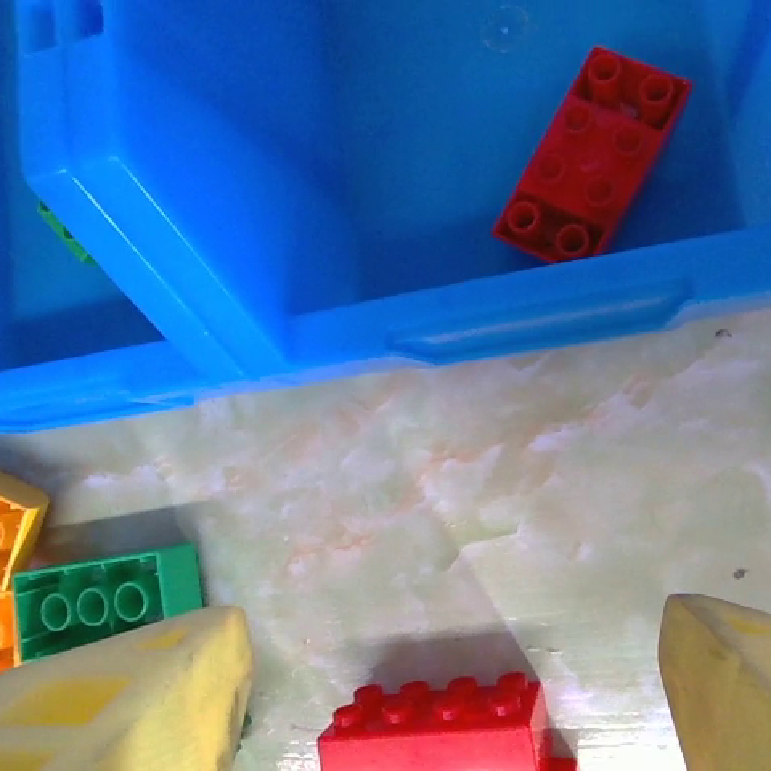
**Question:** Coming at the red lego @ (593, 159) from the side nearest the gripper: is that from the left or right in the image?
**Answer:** Left

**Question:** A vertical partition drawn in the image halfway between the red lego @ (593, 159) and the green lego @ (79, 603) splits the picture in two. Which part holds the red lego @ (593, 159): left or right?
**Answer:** Right

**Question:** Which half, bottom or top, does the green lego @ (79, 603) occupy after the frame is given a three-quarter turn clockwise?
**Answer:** Bottom

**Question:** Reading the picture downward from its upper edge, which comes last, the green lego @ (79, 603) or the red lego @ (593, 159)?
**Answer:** The green lego

